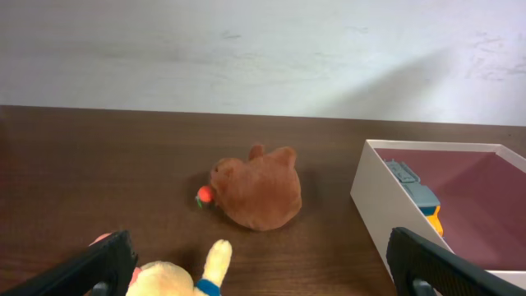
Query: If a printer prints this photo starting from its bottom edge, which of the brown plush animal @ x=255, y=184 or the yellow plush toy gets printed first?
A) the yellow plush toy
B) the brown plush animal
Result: A
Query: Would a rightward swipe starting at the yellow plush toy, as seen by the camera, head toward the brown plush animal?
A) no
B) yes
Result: B
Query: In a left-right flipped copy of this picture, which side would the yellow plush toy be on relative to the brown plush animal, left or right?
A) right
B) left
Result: A
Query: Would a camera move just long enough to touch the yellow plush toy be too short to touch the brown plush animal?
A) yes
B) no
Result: A
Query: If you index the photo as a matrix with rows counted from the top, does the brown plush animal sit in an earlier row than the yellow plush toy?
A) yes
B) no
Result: A
